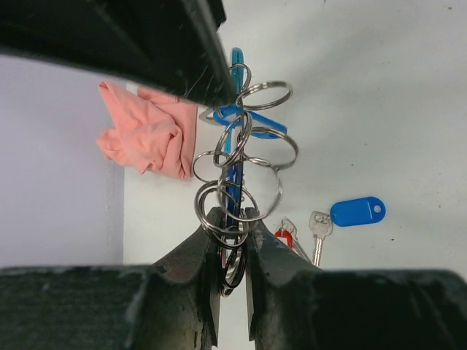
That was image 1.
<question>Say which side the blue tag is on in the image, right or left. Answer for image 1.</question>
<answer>Right</answer>
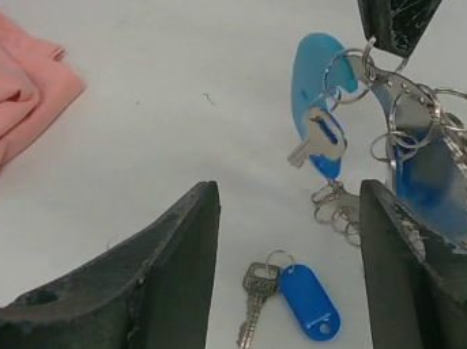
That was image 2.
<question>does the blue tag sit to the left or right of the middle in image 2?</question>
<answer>Right</answer>
